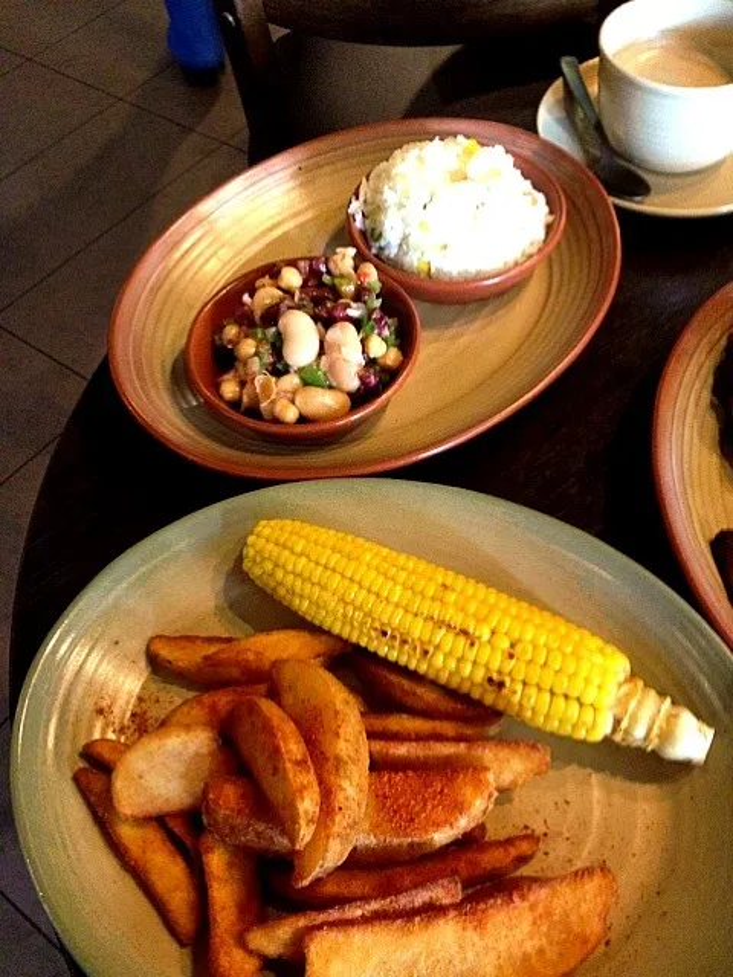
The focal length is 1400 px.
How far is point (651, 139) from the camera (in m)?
0.712
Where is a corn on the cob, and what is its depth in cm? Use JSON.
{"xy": [468, 638], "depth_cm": 52.3}
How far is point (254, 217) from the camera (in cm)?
76.7
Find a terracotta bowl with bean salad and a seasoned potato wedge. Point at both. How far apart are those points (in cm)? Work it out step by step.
Terracotta bowl with bean salad: pixel (304, 348), depth ~ 64.8 cm
Seasoned potato wedge: pixel (384, 822), depth ~ 48.2 cm
Gap in the image plane ~ 18.3 cm
Depth gap = 64.8 - 48.2 = 16.6 cm
Straight-line distance = sqrt(gap in the image plane**2 + depth gap**2) = sqrt(18.3**2 + 16.6**2) = 24.7 cm
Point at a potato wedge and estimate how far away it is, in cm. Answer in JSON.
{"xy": [475, 936], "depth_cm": 46.5}
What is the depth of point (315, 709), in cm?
49.4
